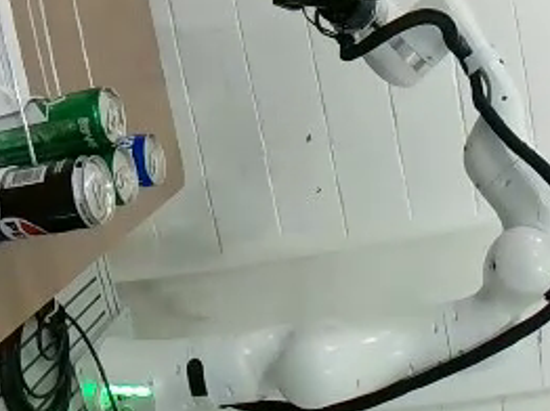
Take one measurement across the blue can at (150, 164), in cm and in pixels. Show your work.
Real size: about 5.3 cm
Opposite edges: (133, 135), (161, 182)
Apparent size = sqrt((161 - 133)^2 + (182 - 135)^2) = 55 px
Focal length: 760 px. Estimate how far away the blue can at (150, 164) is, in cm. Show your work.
Depth = focal length * real size / apparent size = 760 * 5.3 / 55 = 73.2 cm
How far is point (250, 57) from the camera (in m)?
2.103
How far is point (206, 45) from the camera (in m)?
2.115
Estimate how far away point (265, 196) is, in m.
2.239
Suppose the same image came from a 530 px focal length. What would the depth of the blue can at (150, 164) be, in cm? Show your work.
Depth = focal length * real size / apparent size = 530 * 5.3 / 55 = 51.1 cm
